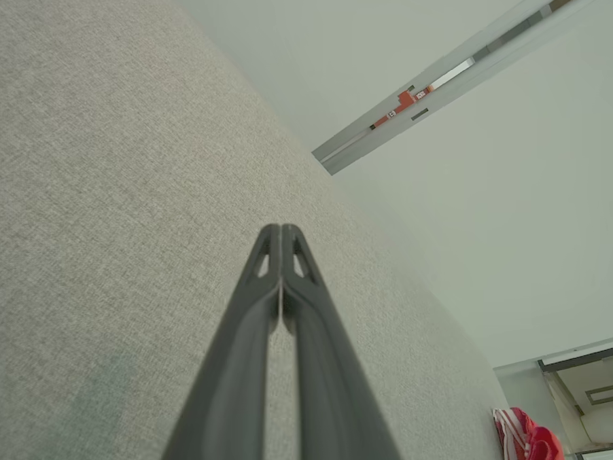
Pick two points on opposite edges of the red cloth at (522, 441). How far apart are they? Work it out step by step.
Real span: about 6.5 cm
Endpoints: (502, 446), (554, 435)
Span in pixels = sqrt((554 - 502)^2 + (446 - 435)^2) = 53 px
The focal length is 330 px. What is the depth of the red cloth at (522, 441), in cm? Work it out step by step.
Depth = focal length * real span / span in pixels = 330 * 6.5 / 53 = 40.5 cm
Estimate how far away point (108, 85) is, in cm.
21.9
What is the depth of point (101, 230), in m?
0.17
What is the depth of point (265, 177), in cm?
30.6
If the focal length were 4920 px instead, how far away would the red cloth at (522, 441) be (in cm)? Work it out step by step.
Depth = focal length * real span / span in pixels = 4920 * 6.5 / 53 = 603.4 cm
